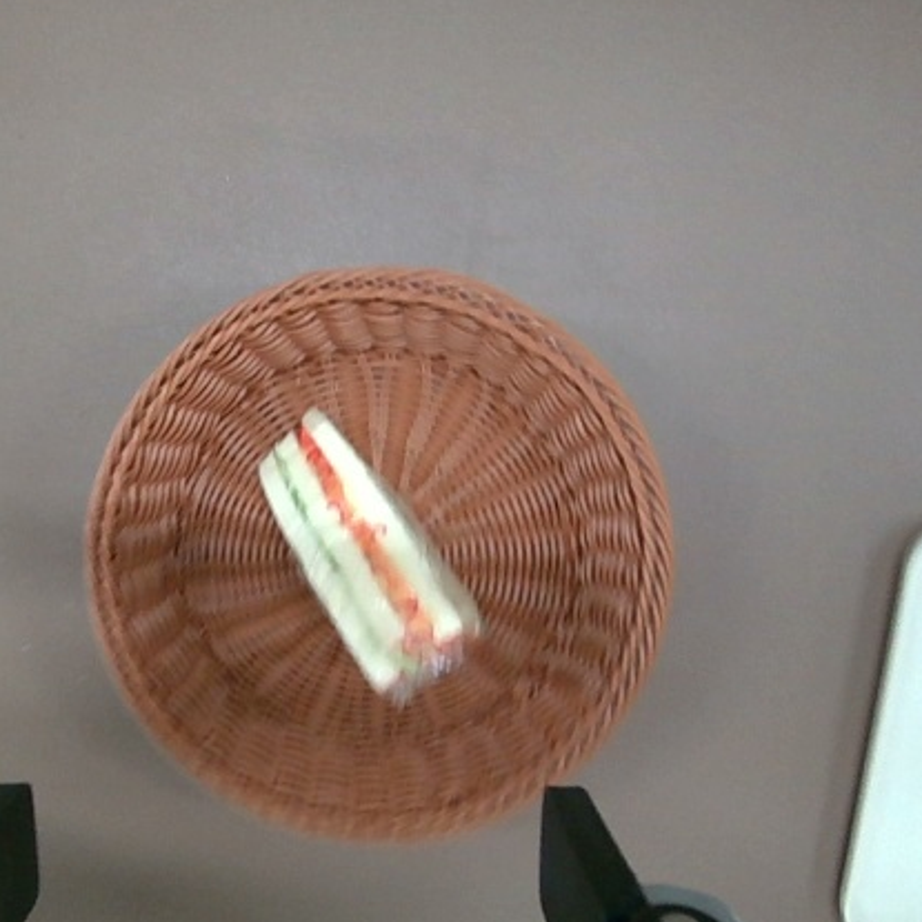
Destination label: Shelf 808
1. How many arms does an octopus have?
An octopus has eight arms.
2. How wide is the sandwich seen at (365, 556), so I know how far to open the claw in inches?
2.1 inches.
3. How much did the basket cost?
I can't tell its price from a photo.
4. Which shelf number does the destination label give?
Shelf 808
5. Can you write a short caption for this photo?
A wrapped sandwich lies in a round woven basket.
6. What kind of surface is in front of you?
It is a plain, grey-brown flat surface.
